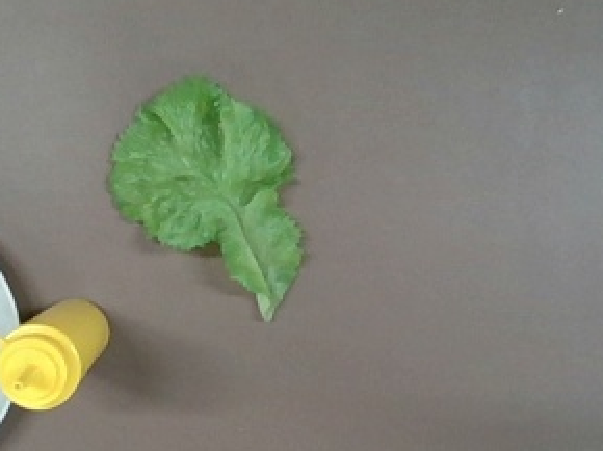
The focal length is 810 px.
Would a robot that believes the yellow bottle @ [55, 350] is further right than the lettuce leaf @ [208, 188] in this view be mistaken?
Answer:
yes
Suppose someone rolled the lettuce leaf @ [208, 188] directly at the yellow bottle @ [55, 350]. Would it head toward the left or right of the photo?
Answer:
left
